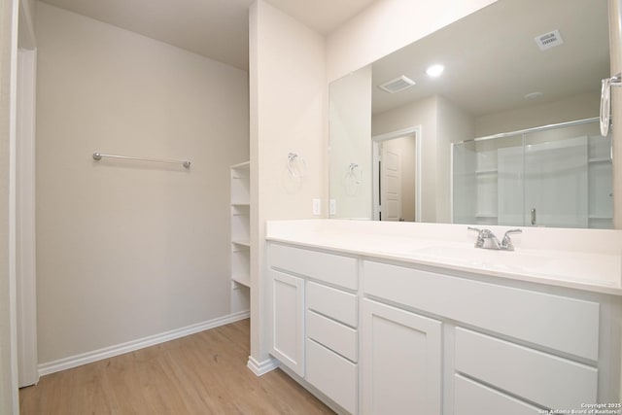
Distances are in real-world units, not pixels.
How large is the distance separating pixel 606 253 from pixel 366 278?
0.92 meters

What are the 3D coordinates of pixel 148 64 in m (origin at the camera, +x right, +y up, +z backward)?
(-1.31, 1.15, -2.21)

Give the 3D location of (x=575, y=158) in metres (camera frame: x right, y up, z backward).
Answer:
(1.12, 0.20, -1.16)

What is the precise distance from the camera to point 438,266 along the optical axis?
0.97m

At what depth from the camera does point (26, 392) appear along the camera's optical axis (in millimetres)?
1620

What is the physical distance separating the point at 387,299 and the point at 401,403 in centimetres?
40

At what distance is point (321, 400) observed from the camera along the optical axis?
153 cm

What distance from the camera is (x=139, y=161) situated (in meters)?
2.16

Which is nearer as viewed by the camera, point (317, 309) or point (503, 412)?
point (503, 412)

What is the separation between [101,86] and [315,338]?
2.29m

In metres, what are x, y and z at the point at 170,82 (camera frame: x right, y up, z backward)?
(-1.18, 1.06, -2.31)

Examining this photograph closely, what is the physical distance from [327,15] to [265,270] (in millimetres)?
1842

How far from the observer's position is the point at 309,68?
2086 mm

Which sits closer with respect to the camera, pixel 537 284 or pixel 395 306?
pixel 537 284

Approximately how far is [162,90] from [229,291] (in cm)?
186

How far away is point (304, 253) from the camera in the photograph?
1537 millimetres

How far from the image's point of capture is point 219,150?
2.58m

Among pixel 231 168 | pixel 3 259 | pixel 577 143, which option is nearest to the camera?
pixel 3 259

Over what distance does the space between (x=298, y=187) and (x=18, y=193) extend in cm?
169

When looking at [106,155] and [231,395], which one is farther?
[106,155]

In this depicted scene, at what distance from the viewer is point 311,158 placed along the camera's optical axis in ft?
6.89

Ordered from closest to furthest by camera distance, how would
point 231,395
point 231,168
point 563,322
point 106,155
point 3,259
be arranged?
1. point 563,322
2. point 3,259
3. point 231,395
4. point 106,155
5. point 231,168

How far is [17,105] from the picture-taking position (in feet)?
5.30
